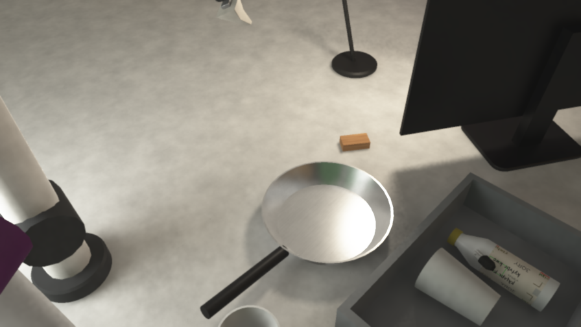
From the viewpoint of this photo, the bottle seen at (507, 270) is 66 centimeters away.
The pan seen at (316, 221) is at a depth of 80 centimeters.
From the lens, the plug seen at (484, 260) is about 66 centimeters away.
From where the picture was taken, the point at (526, 239) is about 75 centimeters away.
The distance from the point at (56, 220) to the monitor seen at (498, 77) is 80 centimeters.
The range from the camera to the monitor seen at (498, 77) is 81 centimeters.
For the point at (522, 269) versus the point at (124, 148), closer to the camera is the point at (522, 269).
The camera depth at the point at (56, 220) is 59 centimeters.
